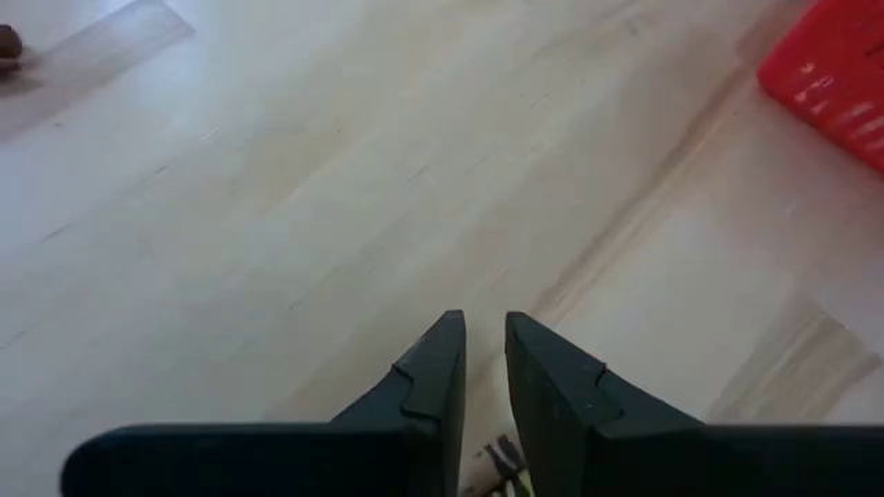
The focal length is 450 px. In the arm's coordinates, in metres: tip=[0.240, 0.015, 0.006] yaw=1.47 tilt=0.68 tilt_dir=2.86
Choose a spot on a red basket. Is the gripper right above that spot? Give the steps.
Red basket: pixel (821, 73)
Where the gripper would land: (473, 339)
Offset right in the image ≈ 0.109 m
Offset up in the image ≈ 0.081 m
Image right, in the arm's axes = (cos(yaw), sin(yaw)) = (cos(1.47), sin(1.47)) = (0.101, 0.995)
Image up, in the arm's axes = (-sin(yaw), cos(yaw)) = (-0.995, 0.101)
Move = offset right * image right + offset up * image up = 0.109 * (0.101, 0.995) + 0.081 * (-0.995, 0.101) = (-0.070, 0.117) m
Target = tip + move = (0.240, 0.015) + (-0.070, 0.117) = (0.170, 0.132) m
Distance to move = sqrt((-0.070)^2 + 0.117^2) = 0.136 m
Lined up (within 0.02 m)? 0.136 >= 0.02, so no
